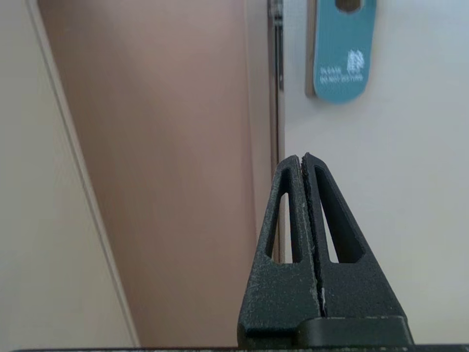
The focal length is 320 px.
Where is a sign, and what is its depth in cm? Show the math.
Location: (342, 54)
Edge pixels: (305, 50), (371, 52)
Size in the image = sqrt((371 - 305)^2 + (52 - 50)^2) = 66 px
Real size: about 9.2 cm
Distance from the camera = focal length * real size / size in the image = 320 * 9.2 / 66 = 44.6 cm
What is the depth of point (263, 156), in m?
0.55
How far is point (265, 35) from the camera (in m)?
0.47
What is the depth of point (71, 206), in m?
0.38
